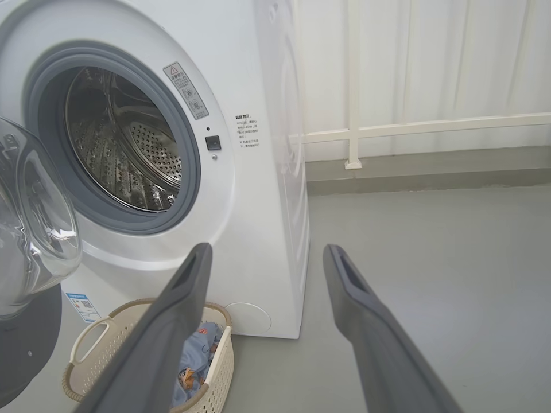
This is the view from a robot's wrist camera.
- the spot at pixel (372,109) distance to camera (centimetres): 125.6
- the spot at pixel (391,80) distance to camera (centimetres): 119.2
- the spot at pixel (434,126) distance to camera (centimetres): 122.1
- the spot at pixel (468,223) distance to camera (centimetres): 95.7
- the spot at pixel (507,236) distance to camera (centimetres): 87.0
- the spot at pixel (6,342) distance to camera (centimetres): 28.2
